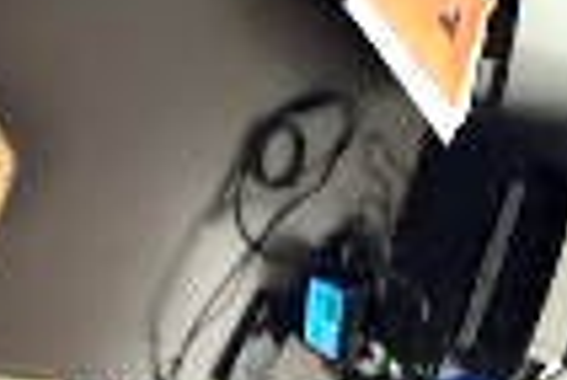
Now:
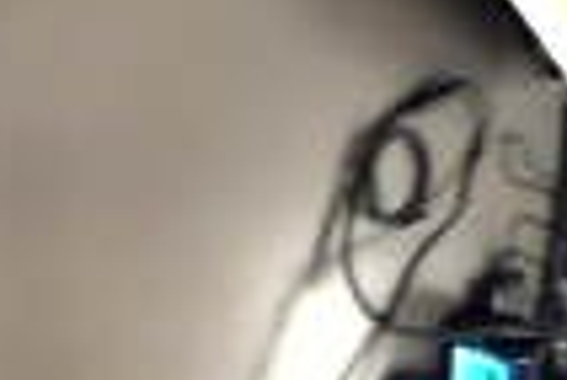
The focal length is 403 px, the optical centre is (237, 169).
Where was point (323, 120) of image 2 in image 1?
[236, 108]
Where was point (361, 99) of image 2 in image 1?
[264, 97]
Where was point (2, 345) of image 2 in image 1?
[8, 237]
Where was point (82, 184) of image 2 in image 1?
[74, 136]
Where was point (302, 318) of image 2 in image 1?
[203, 242]
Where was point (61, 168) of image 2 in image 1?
[62, 124]
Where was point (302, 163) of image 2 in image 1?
[214, 137]
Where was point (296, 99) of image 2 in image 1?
[217, 95]
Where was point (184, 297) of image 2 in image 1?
[128, 215]
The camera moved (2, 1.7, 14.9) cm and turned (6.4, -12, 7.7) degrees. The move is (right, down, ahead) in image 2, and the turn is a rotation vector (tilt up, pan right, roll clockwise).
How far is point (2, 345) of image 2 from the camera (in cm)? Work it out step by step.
In image 1: (8, 237)
Lens distortion: too large to triangulate
Depth by eye: about 21.1 cm
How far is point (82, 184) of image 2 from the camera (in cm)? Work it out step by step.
In image 1: (74, 136)
Lens distortion: too large to triangulate
Depth by eye: about 23.3 cm
